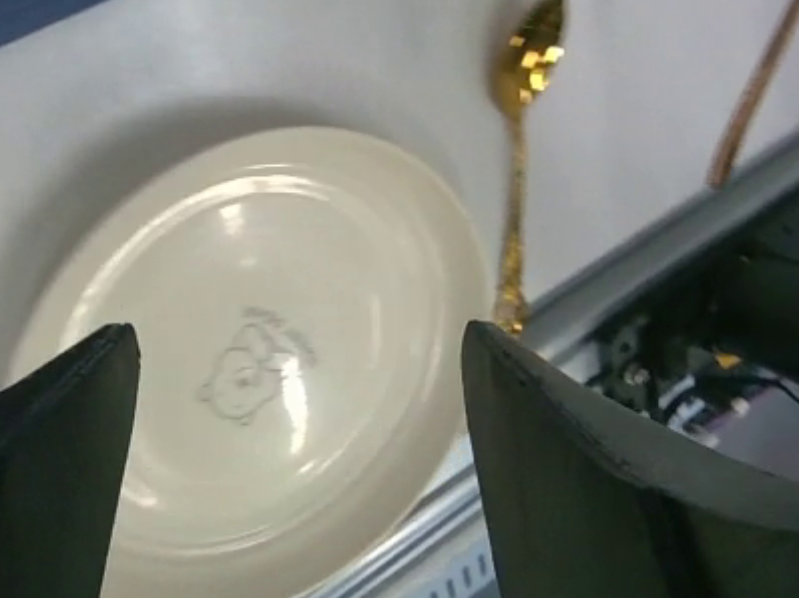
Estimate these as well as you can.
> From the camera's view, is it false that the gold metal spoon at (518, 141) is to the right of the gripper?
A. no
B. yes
A.
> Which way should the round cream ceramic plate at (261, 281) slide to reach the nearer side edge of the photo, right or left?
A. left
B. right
A.
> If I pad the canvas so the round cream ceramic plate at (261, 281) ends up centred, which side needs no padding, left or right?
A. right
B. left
A.
